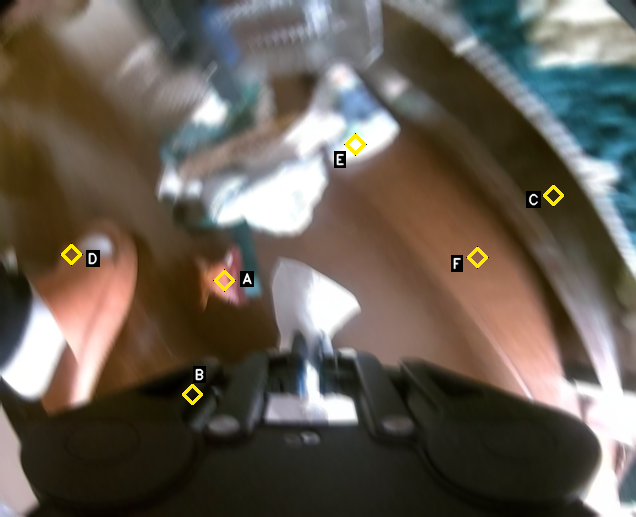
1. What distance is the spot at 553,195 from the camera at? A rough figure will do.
Somewhere near 7 inches.
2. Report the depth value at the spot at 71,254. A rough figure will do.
I'd estimate 10 inches.
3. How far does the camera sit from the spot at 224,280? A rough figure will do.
Roughly 13 inches from the viewpoint.
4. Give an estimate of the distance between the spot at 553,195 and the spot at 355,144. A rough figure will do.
Best guess: 9 inches.
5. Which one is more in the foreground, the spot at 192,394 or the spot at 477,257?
The spot at 192,394 is in front.
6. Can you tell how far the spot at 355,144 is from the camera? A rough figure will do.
About 13 inches from the camera.
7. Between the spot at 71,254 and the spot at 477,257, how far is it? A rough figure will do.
Straight line: 19 inches.
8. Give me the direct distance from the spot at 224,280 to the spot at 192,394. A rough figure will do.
That's roughly 10 inches.
